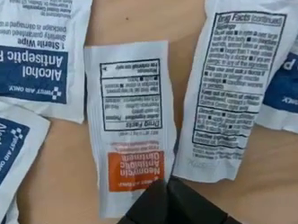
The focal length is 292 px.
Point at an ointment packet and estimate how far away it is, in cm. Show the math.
Pixel: (134, 124)
Endpoints: (90, 133), (174, 125)
Span in pixels = sqrt((174 - 90)^2 + (133 - 125)^2) = 84 px
True span: about 3.0 cm
Depth = focal length * true span / span in pixels = 292 * 3.0 / 84 = 10.4 cm
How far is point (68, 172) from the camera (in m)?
0.111
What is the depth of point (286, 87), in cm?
9.3
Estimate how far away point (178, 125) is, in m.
0.102
